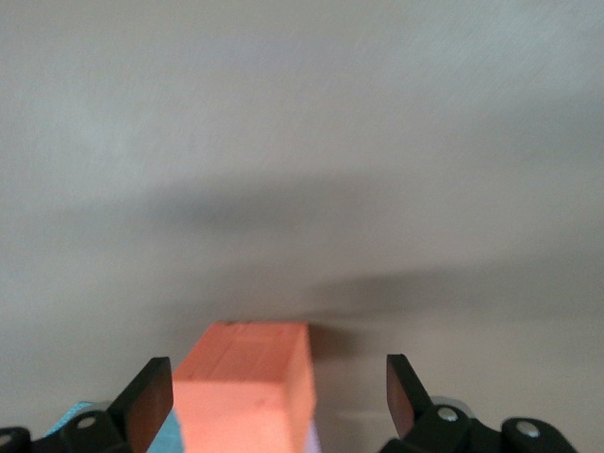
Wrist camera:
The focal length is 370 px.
<question>how far r the fingers from the orange block at (243, 384)
(A) 23 millimetres
(B) 49 millimetres
(C) 102 millimetres
(D) 215 millimetres</question>
<answer>A</answer>
